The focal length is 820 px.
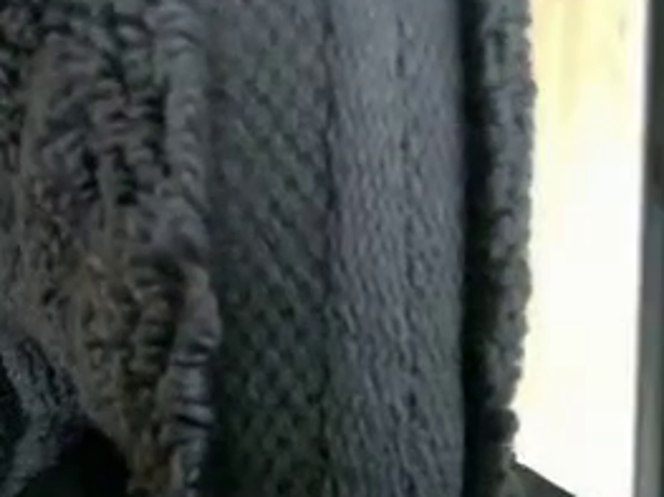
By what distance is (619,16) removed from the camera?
183 mm

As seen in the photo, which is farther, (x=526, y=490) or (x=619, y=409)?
(x=619, y=409)

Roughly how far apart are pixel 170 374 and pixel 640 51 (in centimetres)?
14.9

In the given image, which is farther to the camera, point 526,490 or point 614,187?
point 614,187

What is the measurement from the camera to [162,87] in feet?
0.236

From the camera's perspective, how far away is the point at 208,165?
0.072 meters

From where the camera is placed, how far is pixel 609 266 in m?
0.195

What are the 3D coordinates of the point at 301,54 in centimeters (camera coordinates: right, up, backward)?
(-0.3, 1.7, -7.3)

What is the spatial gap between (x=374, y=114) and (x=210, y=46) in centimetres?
1.6

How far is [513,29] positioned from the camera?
80 mm

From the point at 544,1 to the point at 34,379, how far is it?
12.5cm

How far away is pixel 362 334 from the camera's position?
0.074 meters

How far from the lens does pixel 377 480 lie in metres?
0.074

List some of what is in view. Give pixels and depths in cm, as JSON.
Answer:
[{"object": "towel", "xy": [246, 483], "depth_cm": 7.2}]

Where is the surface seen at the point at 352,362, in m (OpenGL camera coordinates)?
(0.001, -0.010, -0.074)

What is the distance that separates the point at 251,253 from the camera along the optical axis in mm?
73
